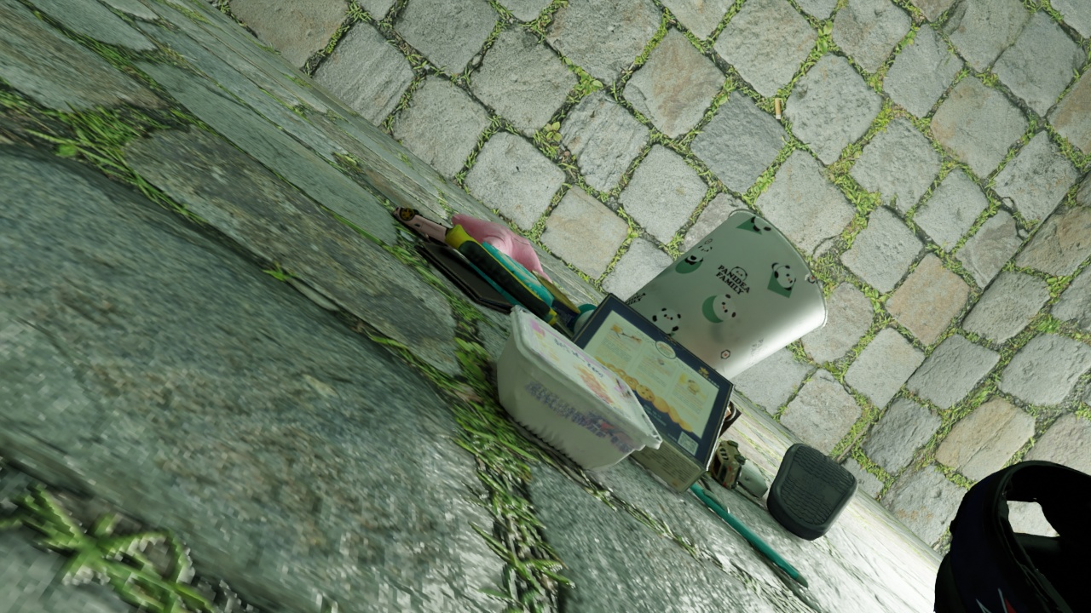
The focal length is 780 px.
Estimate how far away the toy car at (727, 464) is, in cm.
101.3
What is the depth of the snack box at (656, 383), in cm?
82.9
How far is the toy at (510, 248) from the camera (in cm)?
136.1
